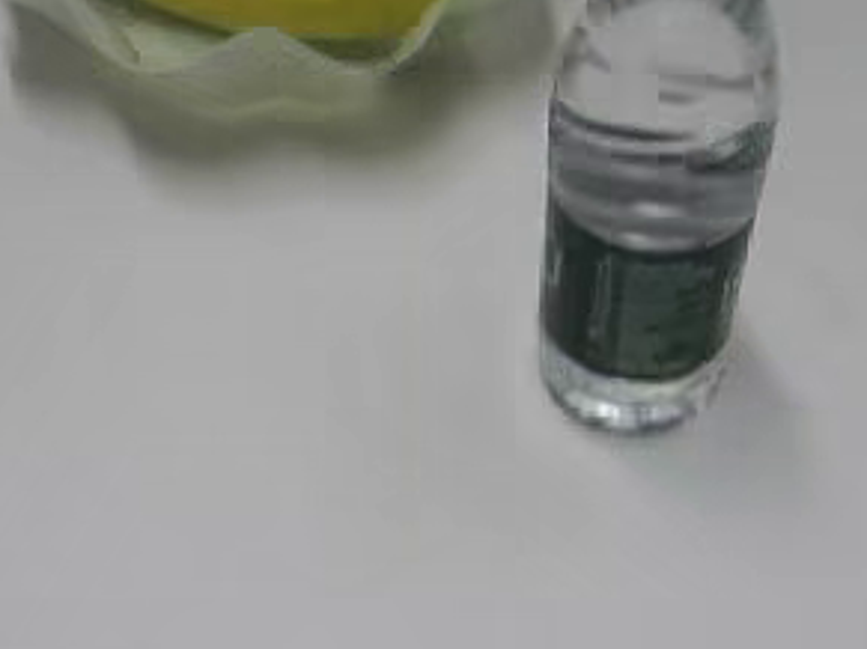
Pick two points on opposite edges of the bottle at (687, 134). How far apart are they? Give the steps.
Actual size ≈ 5.7 cm
Opposite edges: (546, 129), (772, 138)
Size in pixels = sqrt((772 - 546)^2 + (138 - 129)^2) = 226 px
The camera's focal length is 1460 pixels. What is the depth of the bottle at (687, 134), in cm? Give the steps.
Distance from the camera = focal length * actual size / size in pixels = 1460 * 5.7 / 226 = 36.8 cm
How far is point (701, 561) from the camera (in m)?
0.42
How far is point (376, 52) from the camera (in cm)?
53.5
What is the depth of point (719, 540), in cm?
42.6
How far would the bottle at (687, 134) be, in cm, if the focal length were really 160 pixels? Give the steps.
Distance from the camera = focal length * actual size / size in pixels = 160 * 5.7 / 226 = 4.0 cm
